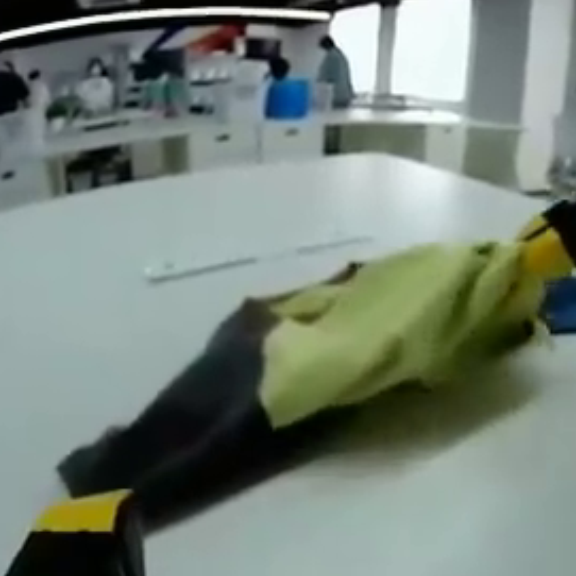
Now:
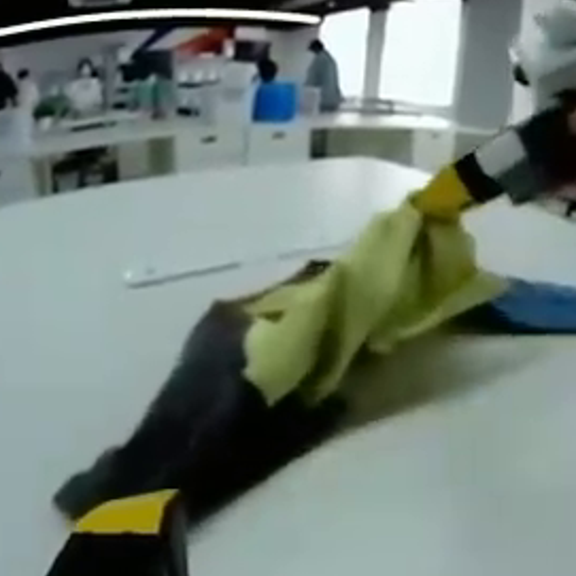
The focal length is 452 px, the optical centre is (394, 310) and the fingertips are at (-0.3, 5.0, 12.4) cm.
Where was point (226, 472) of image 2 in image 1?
[238, 463]
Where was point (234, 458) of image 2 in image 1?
[246, 446]
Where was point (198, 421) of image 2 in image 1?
[214, 410]
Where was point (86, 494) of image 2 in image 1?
[85, 473]
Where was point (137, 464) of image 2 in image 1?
[138, 449]
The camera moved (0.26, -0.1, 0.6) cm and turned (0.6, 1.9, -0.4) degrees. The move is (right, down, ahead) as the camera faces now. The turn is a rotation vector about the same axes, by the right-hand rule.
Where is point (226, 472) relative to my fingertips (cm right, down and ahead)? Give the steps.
Same point in image 1: (238, 463)
Lens distortion: too large to triangulate
Depth by eye ≈ 21.7 cm
Right of the camera ≈ -8.9 cm
Down from the camera ≈ 8.6 cm
Offset = (right, down, depth) - fingertips = (-8.9, 8.6, 21.7) - (-0.3, 5.0, 12.4) = (-8.6, 3.6, 9.3) cm
If I closed now, would that point be between the fingertips? no
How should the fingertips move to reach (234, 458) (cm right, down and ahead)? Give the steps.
Same point in image 1: (246, 446)
Lens distortion: too large to triangulate
Depth by eye ≈ 21.9 cm
Right of the camera ≈ -8.4 cm
Down from the camera ≈ 7.8 cm
Offset = (right, down, depth) - fingertips = (-8.4, 7.8, 21.9) - (-0.3, 5.0, 12.4) = (-8.1, 2.8, 9.5) cm
If I closed now, would that point be between the fingertips? no
